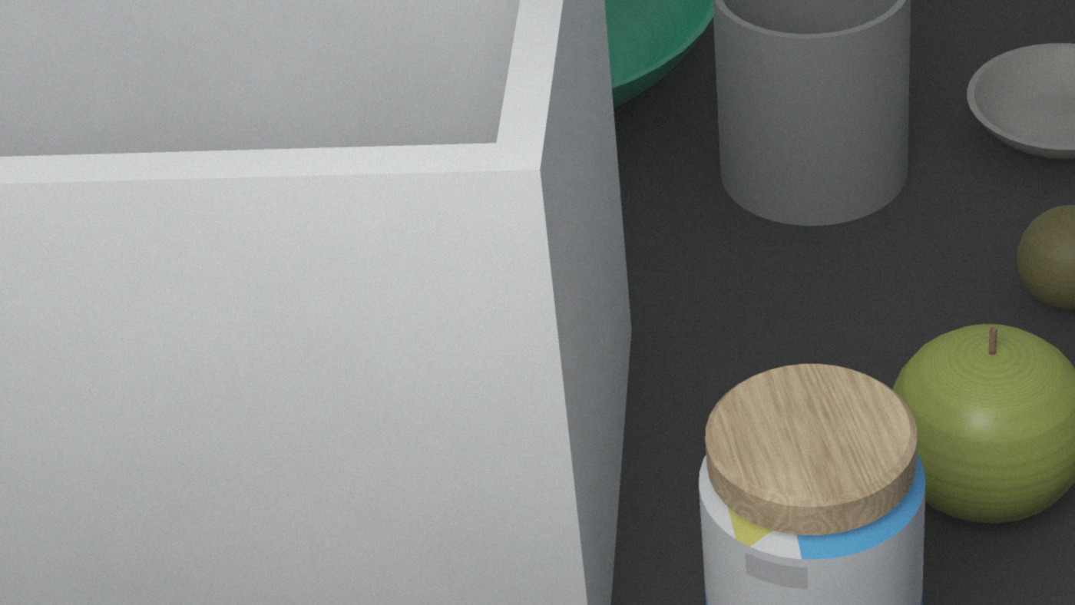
By how much does the camera's distance to point 785,224 exceed its distance to the jar at 812,492, in mm? Roughly is fine. Reply in plain English. Estimated 288 millimetres.
Quick one: depth of point 748,184, in mm? Roughly is fine. Reply in plain English. It's roughly 901 millimetres from the lens.
Does the camera see point 413,137 at a greater distance than point 204,264? Reply YES or NO. YES
